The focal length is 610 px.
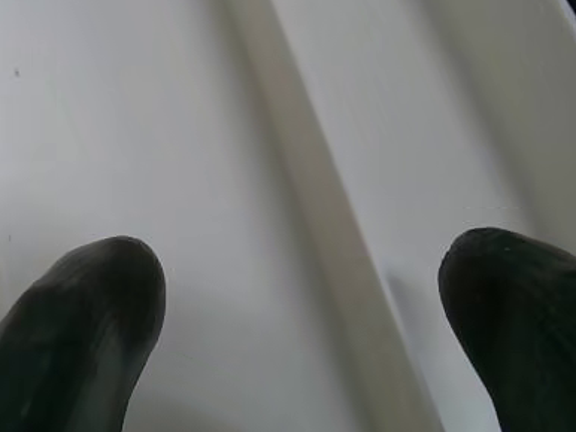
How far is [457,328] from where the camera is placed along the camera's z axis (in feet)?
0.32

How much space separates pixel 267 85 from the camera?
151mm

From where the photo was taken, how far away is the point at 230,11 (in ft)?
0.53

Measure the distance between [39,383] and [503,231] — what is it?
0.236 ft

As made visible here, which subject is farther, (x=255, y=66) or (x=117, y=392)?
(x=255, y=66)

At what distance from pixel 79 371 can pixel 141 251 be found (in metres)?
0.03

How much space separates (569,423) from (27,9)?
0.509 ft

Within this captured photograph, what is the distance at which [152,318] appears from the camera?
0.296ft

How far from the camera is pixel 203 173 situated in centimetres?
14.1

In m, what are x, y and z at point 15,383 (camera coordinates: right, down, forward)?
(-0.027, 0.017, 0.059)

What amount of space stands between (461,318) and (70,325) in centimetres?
5.8

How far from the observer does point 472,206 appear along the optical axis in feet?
0.46

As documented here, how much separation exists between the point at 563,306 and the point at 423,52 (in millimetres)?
99

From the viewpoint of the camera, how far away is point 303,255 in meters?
0.13

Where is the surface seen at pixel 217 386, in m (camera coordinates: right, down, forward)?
(-0.014, 0.034, 0.119)

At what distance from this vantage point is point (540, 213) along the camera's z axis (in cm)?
13.8

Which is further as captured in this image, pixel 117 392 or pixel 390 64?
pixel 390 64

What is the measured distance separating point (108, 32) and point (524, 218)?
11.2 cm

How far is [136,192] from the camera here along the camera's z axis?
13.8 centimetres

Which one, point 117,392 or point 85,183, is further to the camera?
point 85,183

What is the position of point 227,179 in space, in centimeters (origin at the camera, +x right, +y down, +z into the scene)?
(-1.4, -0.8, 14.1)
